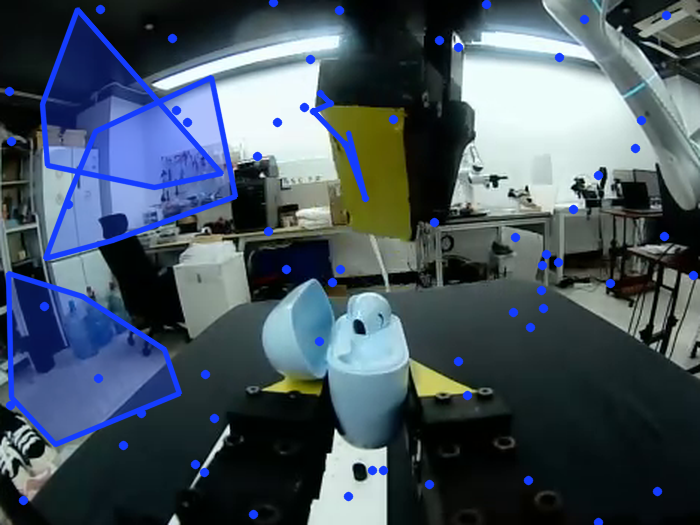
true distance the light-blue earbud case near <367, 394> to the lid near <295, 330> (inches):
1.2
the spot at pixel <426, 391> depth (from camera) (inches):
3.5
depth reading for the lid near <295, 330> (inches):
3.8
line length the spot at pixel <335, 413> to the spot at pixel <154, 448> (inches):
11.1
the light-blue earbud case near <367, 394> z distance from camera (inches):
3.5
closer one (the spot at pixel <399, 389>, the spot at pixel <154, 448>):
spot at pixel <399, 389>
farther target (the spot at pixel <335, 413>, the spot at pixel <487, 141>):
spot at pixel <487, 141>
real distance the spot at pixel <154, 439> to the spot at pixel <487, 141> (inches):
128.7
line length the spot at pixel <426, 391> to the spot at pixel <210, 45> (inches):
138.5
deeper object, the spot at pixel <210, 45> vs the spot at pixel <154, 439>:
spot at pixel <210, 45>
